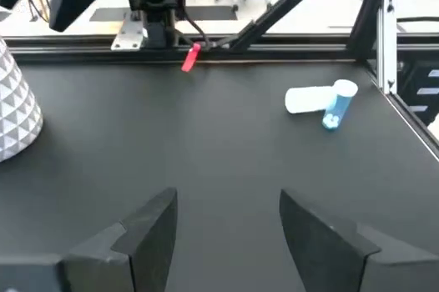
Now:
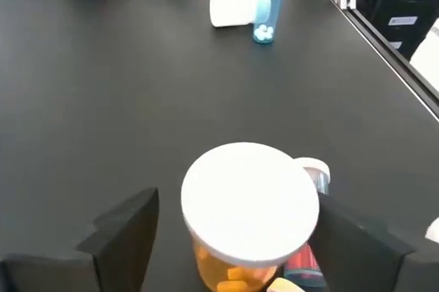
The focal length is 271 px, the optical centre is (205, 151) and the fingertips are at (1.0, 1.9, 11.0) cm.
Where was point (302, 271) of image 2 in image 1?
out of view
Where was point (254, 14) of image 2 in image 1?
[321, 104]
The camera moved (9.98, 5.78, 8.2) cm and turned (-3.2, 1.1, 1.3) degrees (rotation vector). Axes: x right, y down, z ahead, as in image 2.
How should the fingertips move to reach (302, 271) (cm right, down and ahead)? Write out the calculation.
In image 1: out of view, so can't triangulate
Depth: about 12.2 cm
Right of the camera = (x - centre x) * depth / focal length = (302 - 205) * 12.2 / 271 = 4.4 cm
Down from the camera = (y - centre y) * depth / focal length = (271 - 151) * 12.2 / 271 = 5.4 cm
Offset = (right, down, depth) - fingertips = (4.4, 5.4, 12.2) - (1.0, 1.9, 11.0) = (3.4, 3.5, 1.2) cm
Would the fingertips close on that exact spot? no
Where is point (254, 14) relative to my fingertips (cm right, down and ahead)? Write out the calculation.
In image 1: (321, 104)
Lens distortion: small
Corrected for the turn = (321, 104) rotated by (3.2, -1.1, -1.3) degrees = (315, 86)
Parallax in y = 86 - 14 = 72 px
Pixels from centre = 86 - 151 = -65 px
Depth = (focal length * move down - pixels from centre * move ahead) / parallax = (271 * 5.78 - (-65) * 8.2) / 72 = (1566.38 - (-533)) / 72 = 2099.38 / 72 = 29.2 cm
Right of the camera = (x - centre x) * depth / focal length = (254 - 205) * 29.2 / 271 = 5.3 cm
Down from the camera = (y - centre y) * depth / focal length = (14 - 151) * 29.2 / 271 = -14.8 cm
Offset = (right, down, depth) - fingertips = (5.3, -14.8, 29.2) - (1.0, 1.9, 11.0) = (4.3, -16.7, 18.2) cm
Would the fingertips close on that exact spot? no
